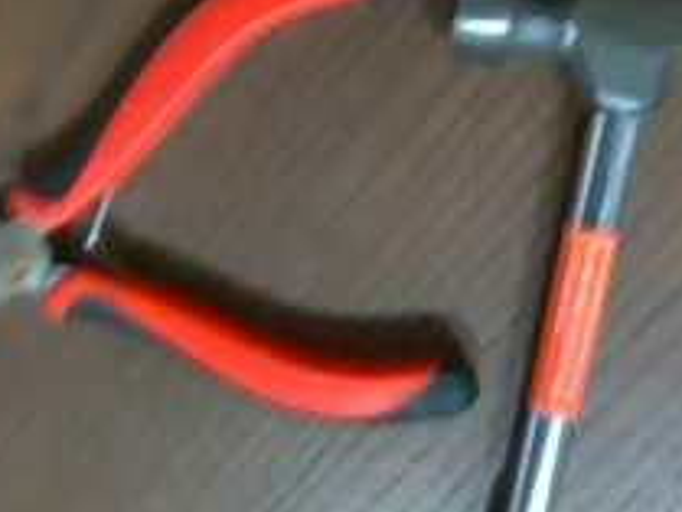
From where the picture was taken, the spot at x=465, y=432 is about 21 centimeters away.
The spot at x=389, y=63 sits 20 centimeters from the camera.
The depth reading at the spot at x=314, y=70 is 20 centimeters.
